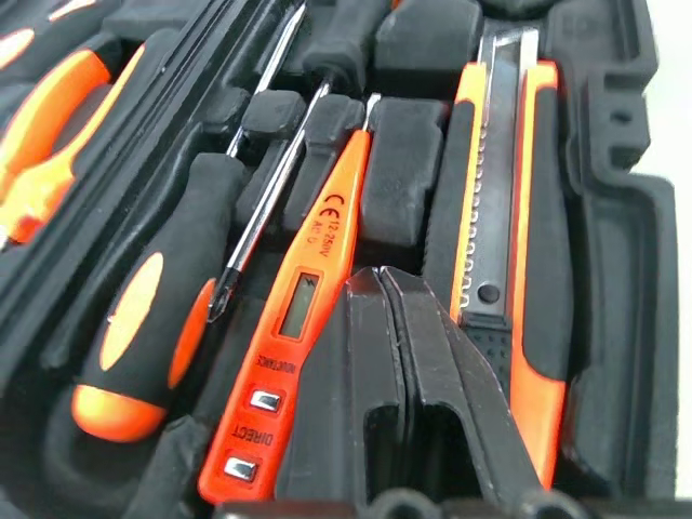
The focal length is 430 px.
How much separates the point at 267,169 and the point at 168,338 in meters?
0.058

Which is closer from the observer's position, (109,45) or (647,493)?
(647,493)

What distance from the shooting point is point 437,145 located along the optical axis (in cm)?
12.0

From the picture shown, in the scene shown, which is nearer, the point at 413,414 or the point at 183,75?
the point at 413,414

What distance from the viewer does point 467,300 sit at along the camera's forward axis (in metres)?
0.100

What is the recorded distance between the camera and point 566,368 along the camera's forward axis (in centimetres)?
8.9

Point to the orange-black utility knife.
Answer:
(509, 215)

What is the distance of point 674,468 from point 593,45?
119 millimetres

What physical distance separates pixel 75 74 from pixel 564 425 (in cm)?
19.5

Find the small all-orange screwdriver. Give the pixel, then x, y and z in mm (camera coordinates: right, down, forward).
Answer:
[298,325], at (-11, 15, 97)

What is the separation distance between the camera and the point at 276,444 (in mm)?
84

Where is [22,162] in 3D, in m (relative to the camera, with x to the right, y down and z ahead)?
(-0.107, -0.032, 0.139)

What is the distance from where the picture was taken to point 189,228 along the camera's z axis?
0.377ft

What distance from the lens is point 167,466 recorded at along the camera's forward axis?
0.277ft

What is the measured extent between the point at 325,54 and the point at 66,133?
0.097 metres

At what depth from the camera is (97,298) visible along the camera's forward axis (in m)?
0.111

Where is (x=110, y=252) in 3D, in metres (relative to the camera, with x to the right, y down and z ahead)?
(-0.064, -0.002, 0.116)

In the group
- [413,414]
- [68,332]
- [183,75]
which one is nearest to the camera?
[413,414]

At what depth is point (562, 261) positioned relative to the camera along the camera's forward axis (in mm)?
97
